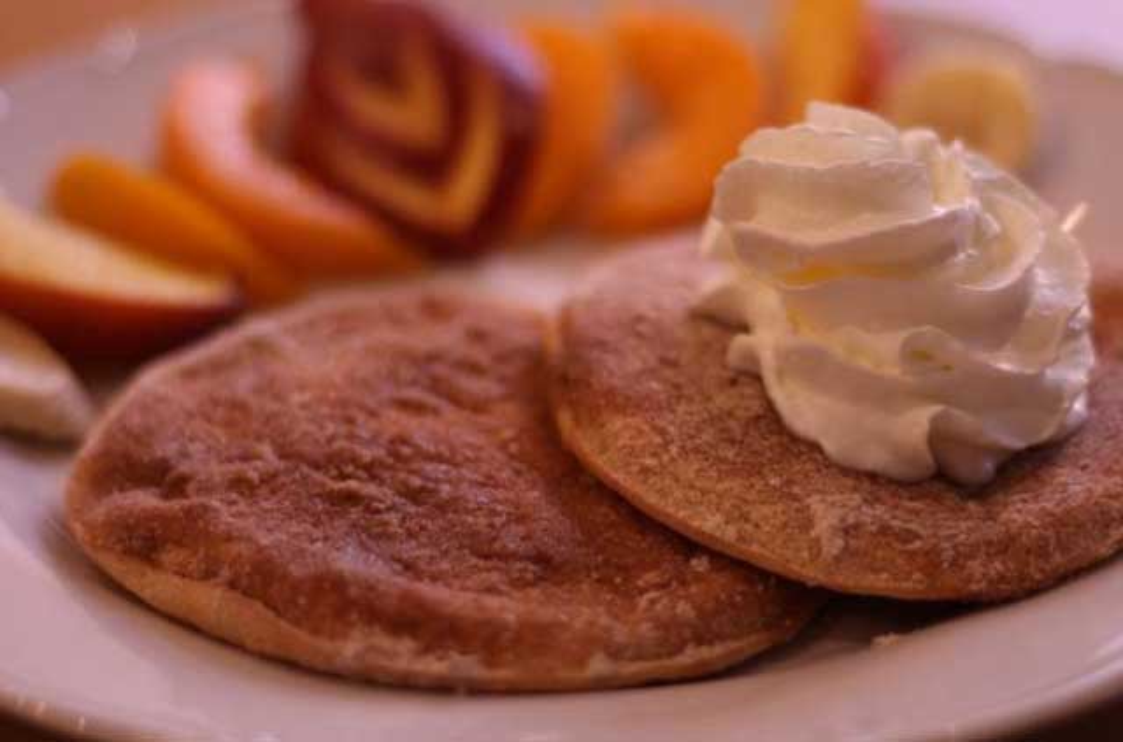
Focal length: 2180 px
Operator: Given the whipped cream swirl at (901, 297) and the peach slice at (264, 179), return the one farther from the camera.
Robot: Of the two, the whipped cream swirl at (901, 297) and the peach slice at (264, 179), the farther is the peach slice.
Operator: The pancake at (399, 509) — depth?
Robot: The z-distance from the camera to the pancake at (399, 509) is 12.4 in.
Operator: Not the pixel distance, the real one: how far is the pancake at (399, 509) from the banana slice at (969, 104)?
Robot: Going straight from the pancake at (399, 509) to the banana slice at (969, 104) covers 6.7 in.
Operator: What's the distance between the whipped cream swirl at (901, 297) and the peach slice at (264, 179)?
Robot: Measured in 3D, the distance from the whipped cream swirl at (901, 297) to the peach slice at (264, 179) is 6.1 in.
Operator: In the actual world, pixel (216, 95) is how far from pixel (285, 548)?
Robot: The actual distance between pixel (216, 95) and pixel (285, 548) is close to 6.4 in.
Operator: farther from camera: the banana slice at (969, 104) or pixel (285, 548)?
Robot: Depth comparison of the banana slice at (969, 104) and pixel (285, 548): the farther is the banana slice at (969, 104).
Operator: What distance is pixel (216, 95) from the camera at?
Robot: Seen from the camera, pixel (216, 95) lies at a depth of 17.5 in.
